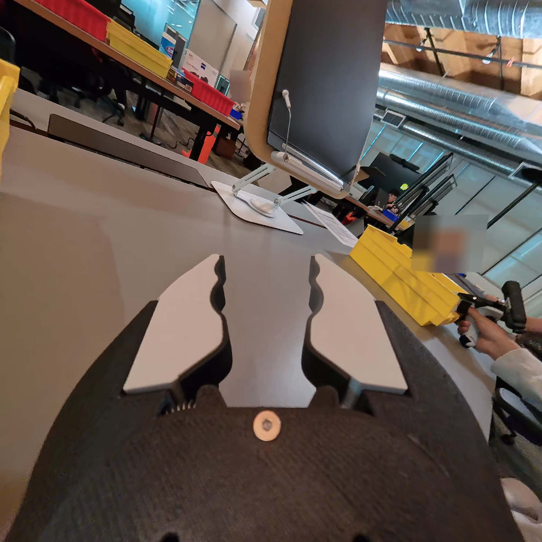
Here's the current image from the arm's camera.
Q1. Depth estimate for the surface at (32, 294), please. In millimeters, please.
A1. About 157mm.

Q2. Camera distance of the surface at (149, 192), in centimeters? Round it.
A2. It's roughly 35cm from the lens.

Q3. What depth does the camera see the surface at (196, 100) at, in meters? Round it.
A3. The camera is 1.39m from the surface at (196, 100).

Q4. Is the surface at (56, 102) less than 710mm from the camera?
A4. no

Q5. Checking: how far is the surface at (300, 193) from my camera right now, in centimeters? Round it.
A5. The surface at (300, 193) sits about 57cm away.

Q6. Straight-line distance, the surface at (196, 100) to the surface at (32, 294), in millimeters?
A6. Straight line: 1646mm.

